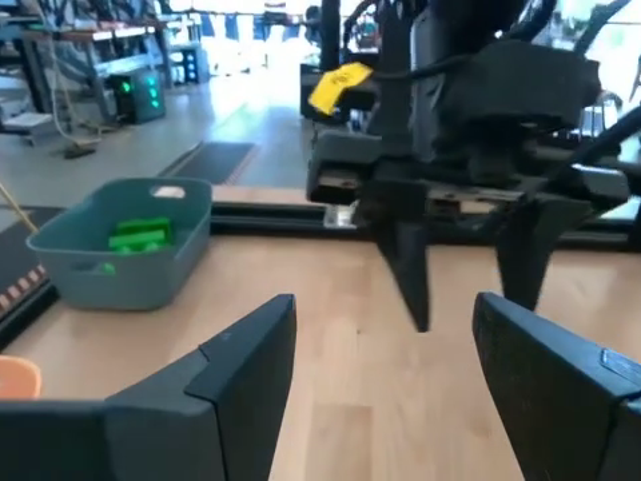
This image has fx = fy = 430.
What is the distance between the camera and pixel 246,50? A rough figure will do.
5.5 m

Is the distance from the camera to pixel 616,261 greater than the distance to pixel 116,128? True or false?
false

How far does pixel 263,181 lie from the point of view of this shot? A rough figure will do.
2.9 m

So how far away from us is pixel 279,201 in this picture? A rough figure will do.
0.7 m

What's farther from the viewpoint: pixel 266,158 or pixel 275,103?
pixel 275,103

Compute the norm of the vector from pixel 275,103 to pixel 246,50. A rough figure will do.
1.1 m

